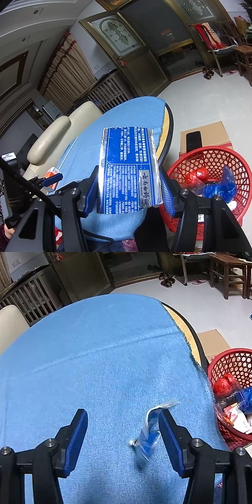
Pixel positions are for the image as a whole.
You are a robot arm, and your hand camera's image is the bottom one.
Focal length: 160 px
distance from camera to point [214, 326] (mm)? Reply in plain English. Seen from the camera, point [214, 326] lies at a depth of 1254 mm.
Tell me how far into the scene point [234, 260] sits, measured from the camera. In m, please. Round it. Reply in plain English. The range from the camera to point [234, 260] is 1.12 m.
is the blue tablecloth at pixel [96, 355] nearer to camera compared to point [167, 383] no
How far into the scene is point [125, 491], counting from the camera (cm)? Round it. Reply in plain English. Along the camera's viewing axis, point [125, 491] is 20 cm out.
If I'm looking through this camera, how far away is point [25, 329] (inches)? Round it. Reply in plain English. In camera coordinates, point [25, 329] has a depth of 37 in.
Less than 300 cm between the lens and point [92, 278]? yes
